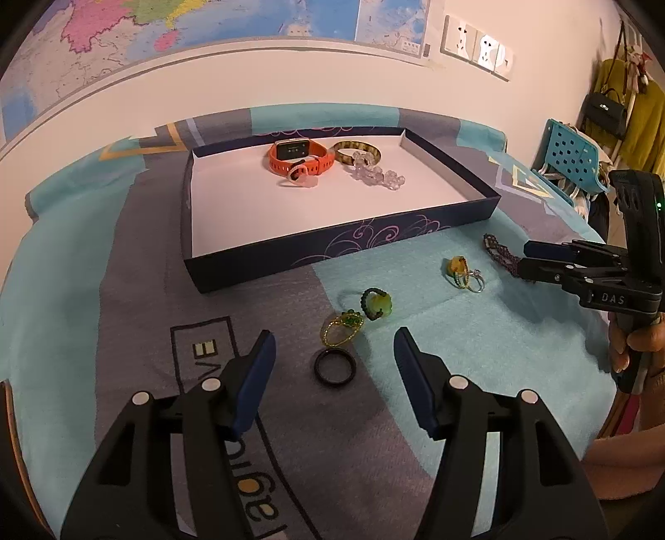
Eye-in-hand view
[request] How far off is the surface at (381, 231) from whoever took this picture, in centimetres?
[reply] 18.3
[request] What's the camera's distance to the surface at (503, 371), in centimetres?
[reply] 13.3
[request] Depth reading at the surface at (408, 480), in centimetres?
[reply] 9.0
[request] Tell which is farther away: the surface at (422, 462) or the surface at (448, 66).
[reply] surface at (448, 66)
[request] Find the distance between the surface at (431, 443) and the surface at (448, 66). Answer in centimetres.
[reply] 57.4
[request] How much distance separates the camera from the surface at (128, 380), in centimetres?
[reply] 10.3
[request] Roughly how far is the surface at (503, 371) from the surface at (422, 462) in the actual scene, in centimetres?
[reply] 8.3
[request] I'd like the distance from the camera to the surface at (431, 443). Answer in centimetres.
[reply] 10.4
